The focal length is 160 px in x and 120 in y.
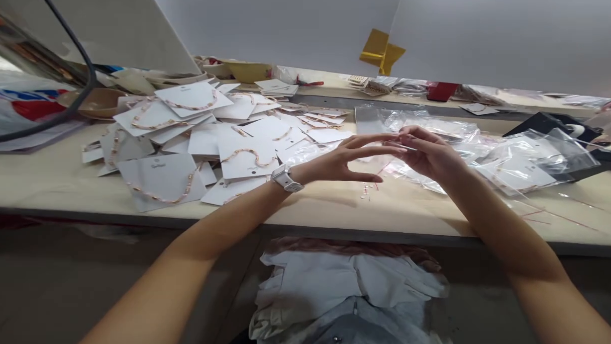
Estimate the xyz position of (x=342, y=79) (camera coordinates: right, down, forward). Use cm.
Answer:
(17.8, -57.9, 73.9)

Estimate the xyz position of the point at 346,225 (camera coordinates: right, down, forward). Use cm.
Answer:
(6.5, 11.1, 23.8)

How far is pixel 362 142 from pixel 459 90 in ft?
2.460

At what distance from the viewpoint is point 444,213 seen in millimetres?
218

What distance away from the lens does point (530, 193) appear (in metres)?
0.213

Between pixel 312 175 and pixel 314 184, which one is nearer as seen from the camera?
pixel 312 175

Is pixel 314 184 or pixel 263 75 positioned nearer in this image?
pixel 314 184

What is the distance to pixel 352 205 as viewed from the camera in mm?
259

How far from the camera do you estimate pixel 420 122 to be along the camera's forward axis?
373 mm

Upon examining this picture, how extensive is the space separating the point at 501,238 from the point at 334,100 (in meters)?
0.660

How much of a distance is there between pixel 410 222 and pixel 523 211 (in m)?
0.218

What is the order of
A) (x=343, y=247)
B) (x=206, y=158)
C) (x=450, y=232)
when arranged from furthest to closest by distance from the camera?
(x=343, y=247)
(x=206, y=158)
(x=450, y=232)

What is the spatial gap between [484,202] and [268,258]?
438 mm

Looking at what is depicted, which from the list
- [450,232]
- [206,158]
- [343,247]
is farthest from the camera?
[343,247]

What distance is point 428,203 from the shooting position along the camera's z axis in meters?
0.236

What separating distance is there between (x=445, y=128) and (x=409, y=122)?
0.091 meters

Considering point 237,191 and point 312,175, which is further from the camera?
point 237,191

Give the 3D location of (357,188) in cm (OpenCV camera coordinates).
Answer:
(9.6, 4.1, 28.1)

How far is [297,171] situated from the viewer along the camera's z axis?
229 millimetres

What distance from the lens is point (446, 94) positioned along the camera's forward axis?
19.96 inches

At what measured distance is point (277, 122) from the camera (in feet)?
1.259

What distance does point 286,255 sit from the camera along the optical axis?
14.64 inches

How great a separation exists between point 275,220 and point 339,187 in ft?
0.417
